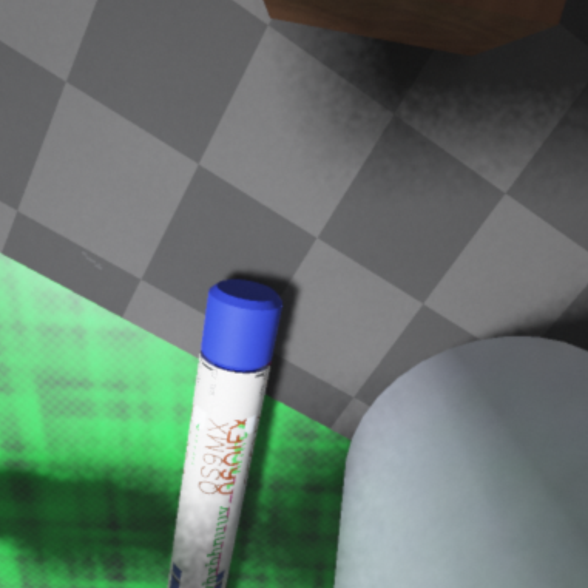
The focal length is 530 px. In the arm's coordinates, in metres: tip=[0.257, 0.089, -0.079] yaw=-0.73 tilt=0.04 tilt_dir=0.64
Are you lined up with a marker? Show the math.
Marker: pixel (213, 485)
Going straight down, the gripper lands at: (228, 538)
Offset right in the image ≈ -0.001 m
Offset up in the image ≈ 0.014 m
Image right, in the arm's axes = (cos(yaw), sin(yaw)) = (cos(-0.73), sin(-0.73)) = (0.745, -0.667)
Image up, in the arm's axes = (-sin(yaw), cos(yaw)) = (0.667, 0.745)
Move = offset right * image right + offset up * image up = -0.001 * (0.745, -0.667) + 0.014 * (0.667, 0.745) = (0.009, 0.011) m
Goal = tip + move = (0.257, 0.089) + (0.009, 0.011) = (0.266, 0.100) m
Length of the move = sqrt(0.009^2 + 0.011^2) = 0.014 m
Lined up (within 0.02 m)? 0.014 < 0.02, so yes
